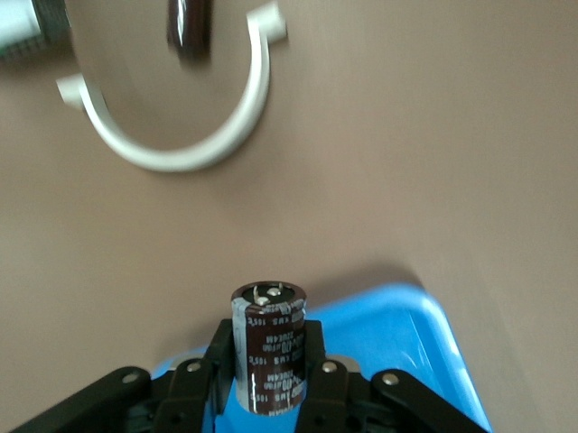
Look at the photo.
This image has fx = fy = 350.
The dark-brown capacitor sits 0.129 m from the camera.
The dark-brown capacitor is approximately 0.028 m in width.
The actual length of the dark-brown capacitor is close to 0.052 m.
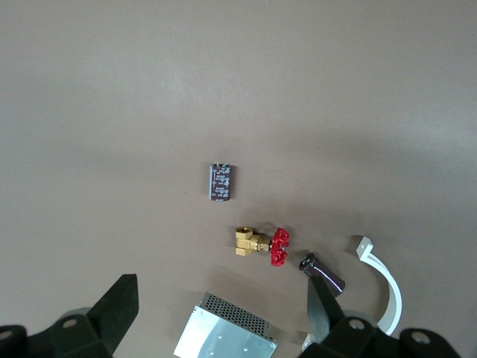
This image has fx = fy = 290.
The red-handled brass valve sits 0.392 m from the camera.
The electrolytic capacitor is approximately 0.028 m in width.
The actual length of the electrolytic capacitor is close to 0.049 m.
